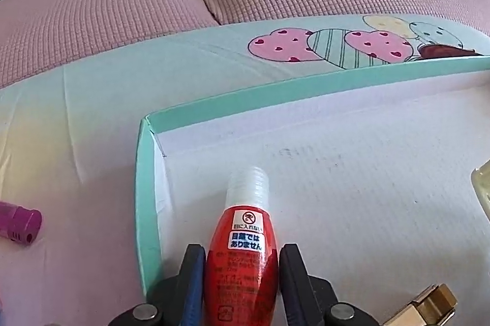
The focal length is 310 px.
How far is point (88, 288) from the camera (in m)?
0.13
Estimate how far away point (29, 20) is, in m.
0.34
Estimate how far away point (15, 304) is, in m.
0.12
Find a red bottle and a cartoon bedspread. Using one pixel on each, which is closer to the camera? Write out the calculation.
Red bottle: at (242, 257), depth ≈ 11.0 cm
Cartoon bedspread: at (50, 142), depth ≈ 18.0 cm
Depths: 11.0 < 18.0
Answer: red bottle
